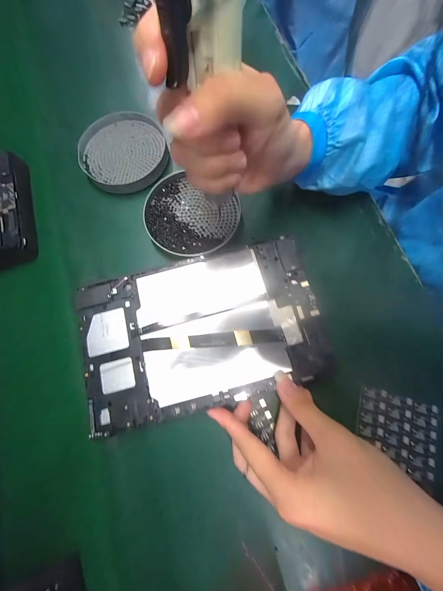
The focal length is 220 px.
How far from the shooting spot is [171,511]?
0.295m

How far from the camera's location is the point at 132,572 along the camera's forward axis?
0.232 metres

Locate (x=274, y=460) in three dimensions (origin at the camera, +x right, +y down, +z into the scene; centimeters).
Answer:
(4.1, 12.8, 17.5)

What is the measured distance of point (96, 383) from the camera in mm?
222

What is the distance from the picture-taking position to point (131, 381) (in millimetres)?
222

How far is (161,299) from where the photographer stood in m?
0.243

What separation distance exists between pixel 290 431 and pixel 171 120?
10.25 inches

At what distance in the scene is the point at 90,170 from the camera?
0.303 meters

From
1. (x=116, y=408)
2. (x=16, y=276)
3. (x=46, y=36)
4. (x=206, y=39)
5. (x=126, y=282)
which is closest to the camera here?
(x=206, y=39)

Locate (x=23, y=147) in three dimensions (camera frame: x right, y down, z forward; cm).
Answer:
(-34.7, -25.9, 39.2)

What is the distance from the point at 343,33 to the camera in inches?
20.84

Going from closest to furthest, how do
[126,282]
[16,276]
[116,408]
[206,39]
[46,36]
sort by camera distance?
1. [206,39]
2. [116,408]
3. [126,282]
4. [16,276]
5. [46,36]

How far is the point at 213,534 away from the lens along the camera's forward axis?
0.281 m

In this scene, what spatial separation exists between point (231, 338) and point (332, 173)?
20.0 cm

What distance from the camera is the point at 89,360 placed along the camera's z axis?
8.94 inches

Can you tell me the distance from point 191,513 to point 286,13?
91.2 cm

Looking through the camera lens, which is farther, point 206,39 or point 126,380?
point 126,380

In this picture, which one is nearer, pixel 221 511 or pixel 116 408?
pixel 116 408

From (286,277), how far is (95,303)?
20.5 centimetres

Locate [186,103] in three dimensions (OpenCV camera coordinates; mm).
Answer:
(-20, -109, 127)

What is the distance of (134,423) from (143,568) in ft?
0.561

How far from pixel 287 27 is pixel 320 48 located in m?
0.114
